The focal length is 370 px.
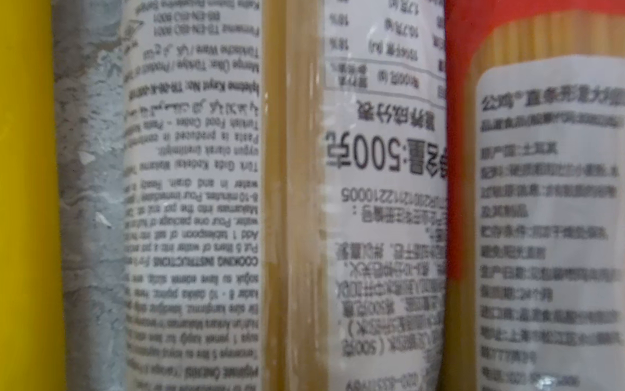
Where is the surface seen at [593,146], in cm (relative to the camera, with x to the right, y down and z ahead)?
(6.3, -1.0, 9.1)

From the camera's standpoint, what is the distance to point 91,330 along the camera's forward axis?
9.2 centimetres

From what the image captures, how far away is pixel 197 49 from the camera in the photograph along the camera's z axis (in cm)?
8.5

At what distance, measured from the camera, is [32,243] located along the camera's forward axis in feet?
0.262

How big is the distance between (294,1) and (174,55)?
30 mm

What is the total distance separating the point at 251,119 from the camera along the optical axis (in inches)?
3.31

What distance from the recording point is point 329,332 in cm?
7.9

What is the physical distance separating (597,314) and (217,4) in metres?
0.109

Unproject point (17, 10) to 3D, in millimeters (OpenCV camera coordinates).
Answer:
(-71, -41, 84)

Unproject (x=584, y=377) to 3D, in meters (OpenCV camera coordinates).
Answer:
(0.060, 0.038, 0.084)

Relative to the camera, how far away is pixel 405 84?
9.5 centimetres

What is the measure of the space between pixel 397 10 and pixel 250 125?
46 mm

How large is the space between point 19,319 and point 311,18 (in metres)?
0.094

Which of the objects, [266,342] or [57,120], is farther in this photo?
[57,120]

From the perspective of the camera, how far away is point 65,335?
0.090 m

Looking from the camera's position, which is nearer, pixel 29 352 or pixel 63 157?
pixel 29 352

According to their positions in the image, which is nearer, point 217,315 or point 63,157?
point 217,315

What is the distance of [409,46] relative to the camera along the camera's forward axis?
0.096m

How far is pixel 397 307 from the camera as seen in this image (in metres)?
0.086

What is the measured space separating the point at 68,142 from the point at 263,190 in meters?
0.061

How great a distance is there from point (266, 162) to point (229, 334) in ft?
0.121
